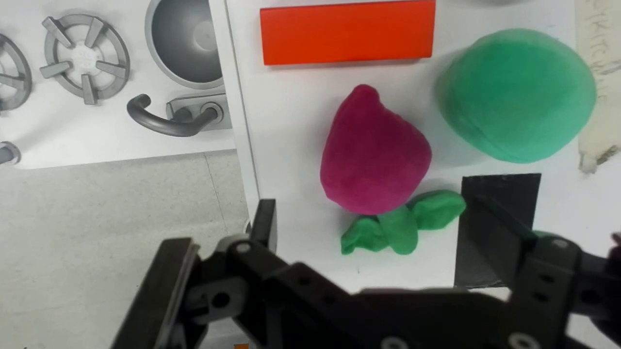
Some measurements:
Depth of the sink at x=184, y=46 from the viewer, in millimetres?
584 mm from the camera.
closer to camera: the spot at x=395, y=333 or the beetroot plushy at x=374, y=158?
The spot at x=395, y=333 is closest.
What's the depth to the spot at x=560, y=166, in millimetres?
Around 224 mm.
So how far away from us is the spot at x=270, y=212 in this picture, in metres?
Depth: 0.142 m.
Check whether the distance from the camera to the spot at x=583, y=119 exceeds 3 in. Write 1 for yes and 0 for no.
1
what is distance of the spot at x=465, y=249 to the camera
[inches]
Around 9.7 in.
